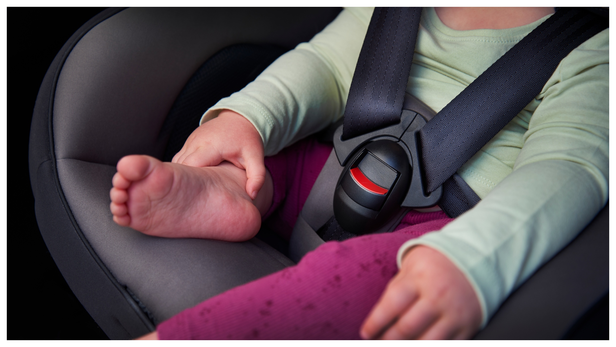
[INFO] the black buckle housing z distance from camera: 31.8 cm.
